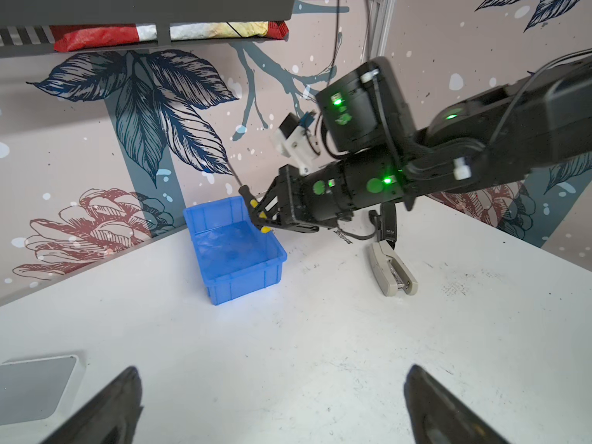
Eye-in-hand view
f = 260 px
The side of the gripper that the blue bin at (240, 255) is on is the left.
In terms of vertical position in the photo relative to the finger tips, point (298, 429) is further down.
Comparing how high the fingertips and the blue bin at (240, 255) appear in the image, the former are lower.
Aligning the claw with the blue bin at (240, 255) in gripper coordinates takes 5.8 cm left and 17.6 cm down.
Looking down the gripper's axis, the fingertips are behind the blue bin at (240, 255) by 35.7 cm.
